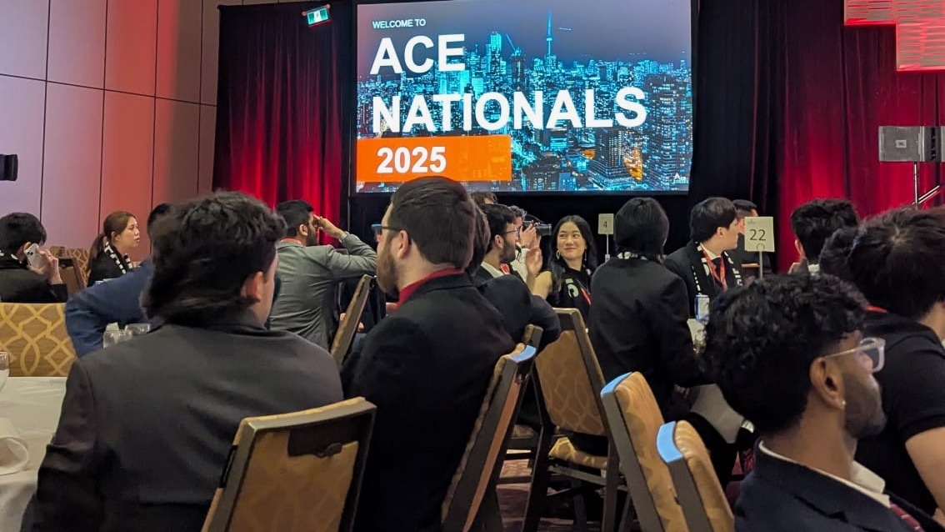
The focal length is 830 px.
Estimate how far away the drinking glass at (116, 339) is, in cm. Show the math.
Edges: (102, 343), (131, 333)
Actual size ~ 8.1 cm
Size in pixels = sqrt((131 - 102)**2 + (343 - 333)**2) = 31 px
Depth = focal length * actual size / size in pixels = 830 * 8.1 / 31 = 216.9 cm
